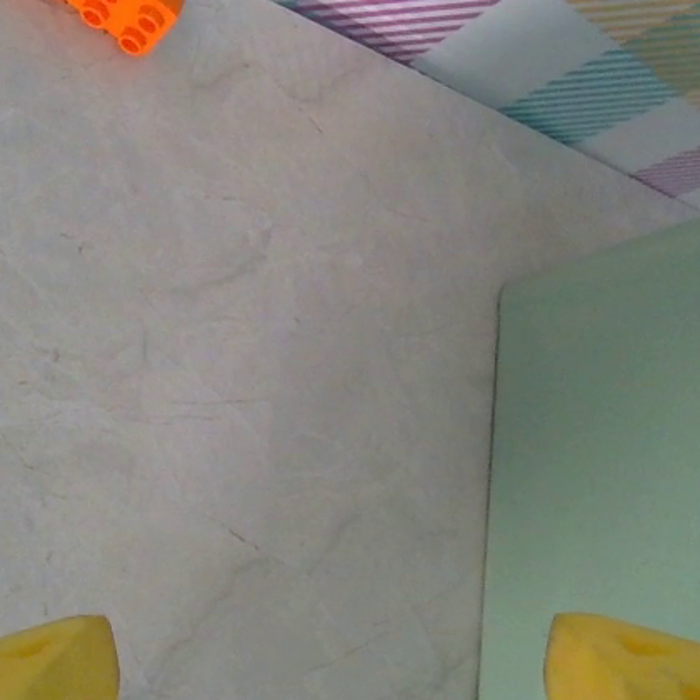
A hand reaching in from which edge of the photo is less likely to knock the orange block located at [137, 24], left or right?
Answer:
right
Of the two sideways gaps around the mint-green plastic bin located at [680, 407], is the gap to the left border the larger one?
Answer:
yes
